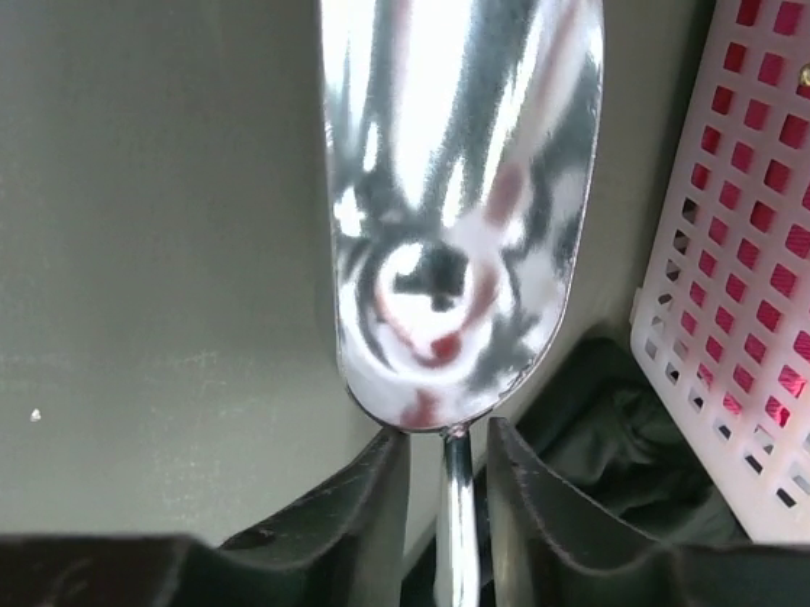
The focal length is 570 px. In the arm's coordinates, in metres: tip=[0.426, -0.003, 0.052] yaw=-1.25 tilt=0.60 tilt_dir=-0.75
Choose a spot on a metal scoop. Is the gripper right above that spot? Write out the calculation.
Metal scoop: at (461, 102)
Going straight down, the gripper lands at: (449, 429)
Offset right in the picture ≈ 0.005 m
Offset up in the picture ≈ 0.079 m
Picture right, in the arm's axes = (cos(yaw), sin(yaw)) = (cos(-1.25), sin(-1.25)) = (0.315, -0.949)
Picture up, in the arm's axes = (-sin(yaw), cos(yaw)) = (0.949, 0.315)
Move = offset right × picture right + offset up × picture up = 0.005 × (0.315, -0.949) + 0.079 × (0.949, 0.315) = (0.077, 0.020) m
New position = tip + move = (0.426, -0.003) + (0.077, 0.020) = (0.503, 0.017) m
Length of the move = √(0.077² + 0.020²) = 0.080 m
Lined up (within 0.02 m)? 0.080 ≥ 0.02, so no
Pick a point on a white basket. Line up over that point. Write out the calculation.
White basket: at (780, 332)
Going straight down, the gripper lands at: (449, 429)
Offset right in the picture ≈ 0.073 m
Offset up in the picture ≈ 0.027 m
Picture right, in the arm's axes = (cos(yaw), sin(yaw)) = (cos(-1.25), sin(-1.25)) = (0.315, -0.949)
Picture up, in the arm's axes = (-sin(yaw), cos(yaw)) = (0.949, 0.315)
Move = offset right × picture right + offset up × picture up = 0.073 × (0.315, -0.949) + 0.027 × (0.949, 0.315) = (0.049, -0.061) m
New position = tip + move = (0.426, -0.003) + (0.049, -0.061) = (0.475, -0.064) m
Length of the move = √(0.049² + (-0.061)²) = 0.078 m
Lined up to begin with (within 0.02 m)? 0.078 ≥ 0.02, so no
